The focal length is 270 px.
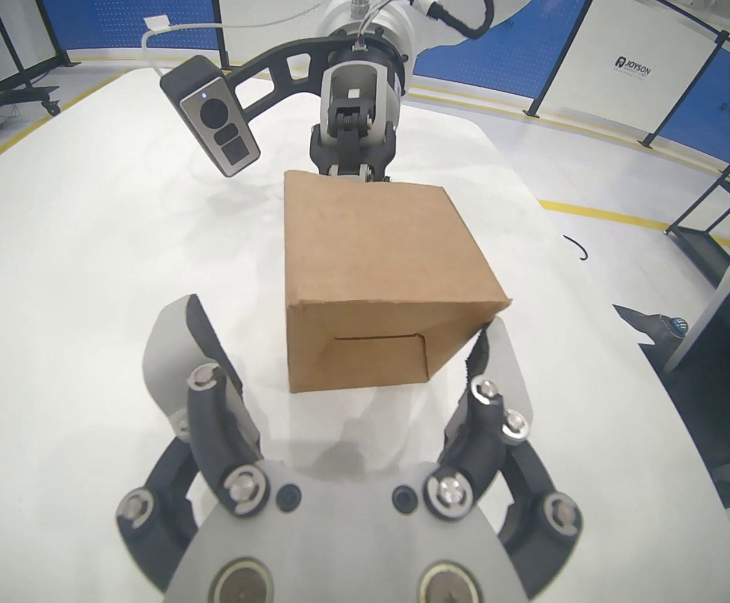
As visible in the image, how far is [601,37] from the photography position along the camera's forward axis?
2.029m

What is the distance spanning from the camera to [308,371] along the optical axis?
5.00 inches

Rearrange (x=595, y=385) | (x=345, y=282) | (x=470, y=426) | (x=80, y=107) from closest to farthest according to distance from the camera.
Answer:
(x=470, y=426), (x=345, y=282), (x=595, y=385), (x=80, y=107)

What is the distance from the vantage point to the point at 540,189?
165.9 centimetres

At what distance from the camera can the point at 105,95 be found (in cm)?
33.7

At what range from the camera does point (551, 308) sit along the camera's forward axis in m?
0.220

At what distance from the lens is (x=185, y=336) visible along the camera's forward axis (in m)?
0.083

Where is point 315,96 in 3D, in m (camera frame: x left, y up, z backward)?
(0.054, 0.333, -0.422)

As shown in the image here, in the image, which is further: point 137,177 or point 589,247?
point 589,247

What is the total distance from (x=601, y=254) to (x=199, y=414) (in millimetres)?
1852

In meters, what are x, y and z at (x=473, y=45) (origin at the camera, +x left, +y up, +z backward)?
(-1.078, 2.256, -2.207)

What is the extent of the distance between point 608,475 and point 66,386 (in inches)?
11.66

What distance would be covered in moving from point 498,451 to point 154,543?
85mm

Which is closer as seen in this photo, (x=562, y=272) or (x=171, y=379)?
(x=171, y=379)

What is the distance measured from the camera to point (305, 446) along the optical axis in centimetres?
13.0

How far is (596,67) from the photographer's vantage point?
7.284ft

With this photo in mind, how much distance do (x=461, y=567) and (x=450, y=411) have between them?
11.1 centimetres

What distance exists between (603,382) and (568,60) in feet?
11.684

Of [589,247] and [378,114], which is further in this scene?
[589,247]

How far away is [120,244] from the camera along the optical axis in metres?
0.189

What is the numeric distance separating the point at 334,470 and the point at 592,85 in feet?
12.807

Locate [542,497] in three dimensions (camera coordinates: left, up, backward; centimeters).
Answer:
(-4.8, -4.7, -6.4)

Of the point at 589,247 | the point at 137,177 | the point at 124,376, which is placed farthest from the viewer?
the point at 589,247
